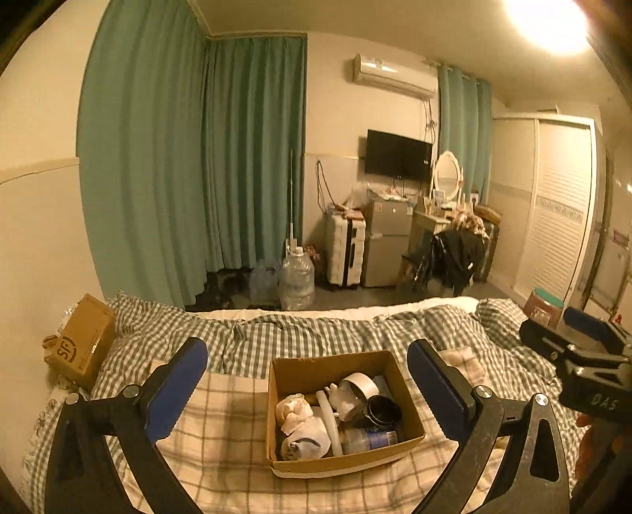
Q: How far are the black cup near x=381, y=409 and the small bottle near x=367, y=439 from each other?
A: roughly 5.6 cm
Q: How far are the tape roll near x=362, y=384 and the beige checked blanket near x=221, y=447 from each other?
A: roughly 27.2 cm
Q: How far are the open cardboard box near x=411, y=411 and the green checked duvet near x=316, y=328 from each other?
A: roughly 33.1 cm
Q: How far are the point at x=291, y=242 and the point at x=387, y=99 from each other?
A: roughly 173.7 cm
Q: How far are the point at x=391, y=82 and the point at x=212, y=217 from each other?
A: roughly 216.1 cm
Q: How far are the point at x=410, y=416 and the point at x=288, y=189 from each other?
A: roughly 219.1 cm
